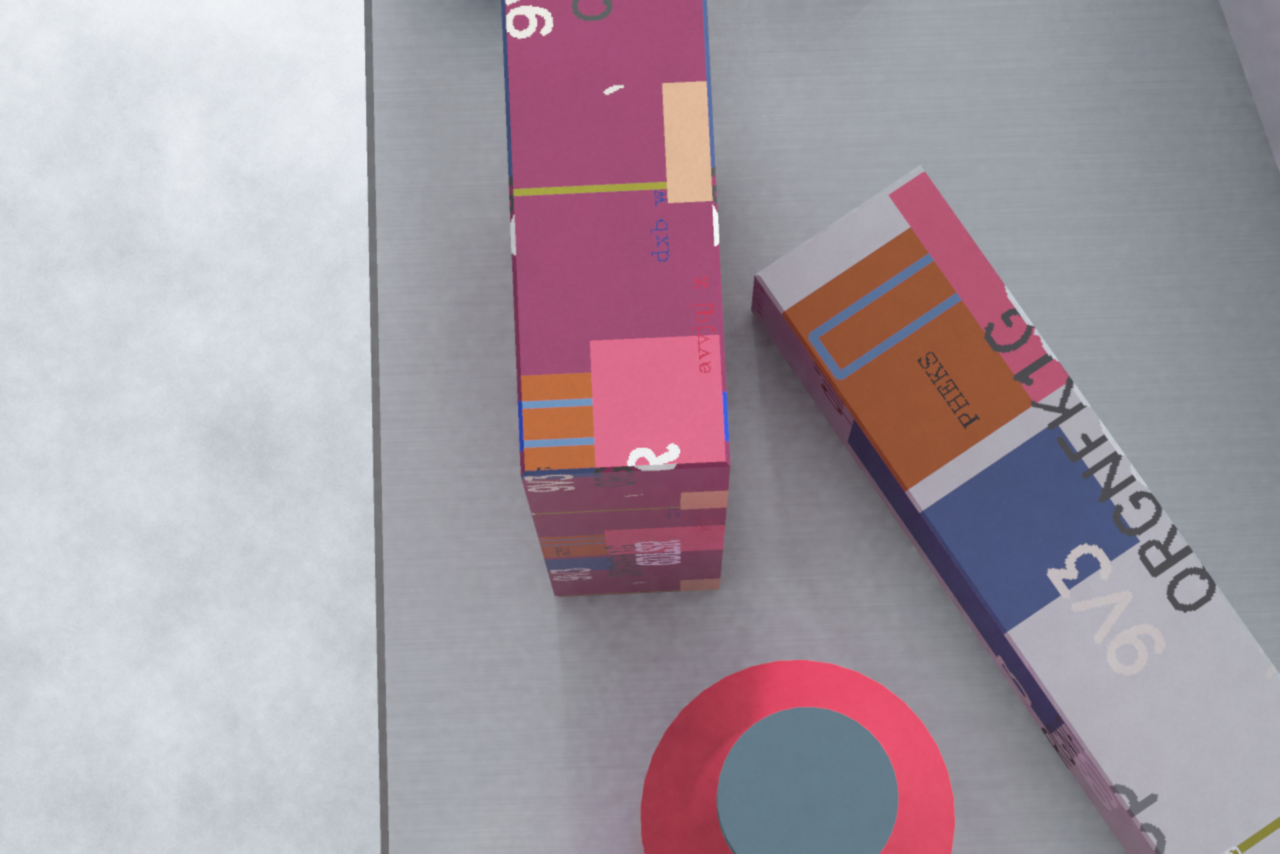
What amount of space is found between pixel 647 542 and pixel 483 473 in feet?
0.309

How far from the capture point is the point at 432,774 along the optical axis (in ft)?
2.600

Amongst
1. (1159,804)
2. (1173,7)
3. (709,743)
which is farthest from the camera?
(1173,7)

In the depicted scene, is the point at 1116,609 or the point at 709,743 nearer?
the point at 709,743

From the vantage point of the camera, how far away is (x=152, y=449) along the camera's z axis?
156.4cm

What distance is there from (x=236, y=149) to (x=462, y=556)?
0.809 meters

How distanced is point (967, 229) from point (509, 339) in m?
0.103

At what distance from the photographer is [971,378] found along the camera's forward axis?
30.11 inches

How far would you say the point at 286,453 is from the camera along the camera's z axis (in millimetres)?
1563

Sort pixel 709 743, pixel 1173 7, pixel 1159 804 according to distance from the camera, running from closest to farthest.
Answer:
pixel 709 743
pixel 1159 804
pixel 1173 7

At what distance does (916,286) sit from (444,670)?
0.131 metres

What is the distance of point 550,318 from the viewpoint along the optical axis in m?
0.629

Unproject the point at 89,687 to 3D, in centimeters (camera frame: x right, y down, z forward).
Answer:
(-23.0, 10.9, 154.8)

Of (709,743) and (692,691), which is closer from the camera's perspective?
(709,743)

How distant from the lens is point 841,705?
0.649 metres

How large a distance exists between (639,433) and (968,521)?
0.496 feet

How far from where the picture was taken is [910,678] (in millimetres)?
795

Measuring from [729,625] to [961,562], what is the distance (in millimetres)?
62

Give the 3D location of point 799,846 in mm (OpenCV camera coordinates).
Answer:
(26, 69, 611)

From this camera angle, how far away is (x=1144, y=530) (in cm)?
75.9

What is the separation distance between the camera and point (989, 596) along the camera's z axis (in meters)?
0.757

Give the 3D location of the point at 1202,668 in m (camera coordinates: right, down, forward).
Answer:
(0.114, 0.049, 0.755)
